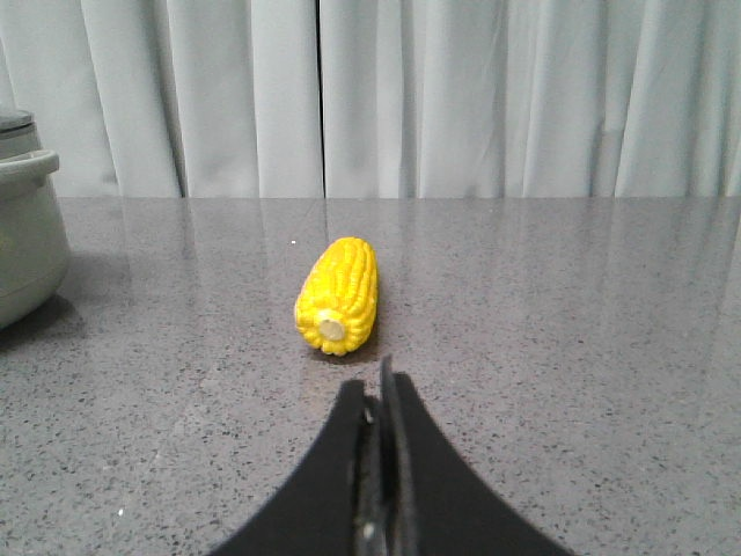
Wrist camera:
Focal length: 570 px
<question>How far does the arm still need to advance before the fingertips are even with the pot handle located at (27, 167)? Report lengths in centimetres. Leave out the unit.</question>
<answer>24.1</answer>
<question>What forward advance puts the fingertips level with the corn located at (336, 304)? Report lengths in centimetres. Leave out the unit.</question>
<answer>21.8</answer>
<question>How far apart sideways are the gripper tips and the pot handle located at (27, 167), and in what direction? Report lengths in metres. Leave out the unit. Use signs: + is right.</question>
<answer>-0.207</answer>
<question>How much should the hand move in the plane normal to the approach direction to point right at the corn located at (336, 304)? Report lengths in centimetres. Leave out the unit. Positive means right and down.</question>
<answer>(-2.3, 7.3)</answer>
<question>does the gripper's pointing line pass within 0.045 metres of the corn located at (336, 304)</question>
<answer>No.</answer>
